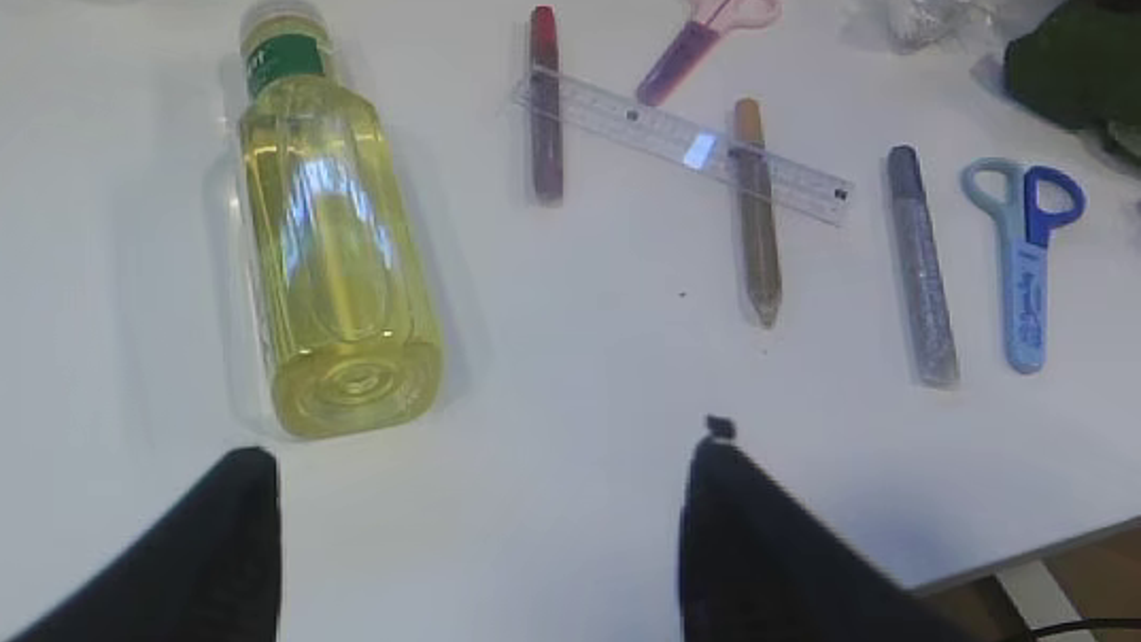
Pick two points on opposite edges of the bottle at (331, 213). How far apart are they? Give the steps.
Actual size: about 5.6 cm
Endpoints: (251, 227), (400, 202)
Size in the image = sqrt((400 - 251)^2 + (227 - 202)^2) = 151 px
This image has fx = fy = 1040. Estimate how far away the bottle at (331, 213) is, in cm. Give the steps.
Distance = focal length * actual size / size in the image = 1040 * 5.6 / 151 = 38.6 cm
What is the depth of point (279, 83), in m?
0.437
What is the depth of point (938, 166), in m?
0.506
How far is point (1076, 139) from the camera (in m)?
0.526
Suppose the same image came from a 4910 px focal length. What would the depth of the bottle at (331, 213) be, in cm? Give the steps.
Distance = focal length * actual size / size in the image = 4910 * 5.6 / 151 = 182.1 cm
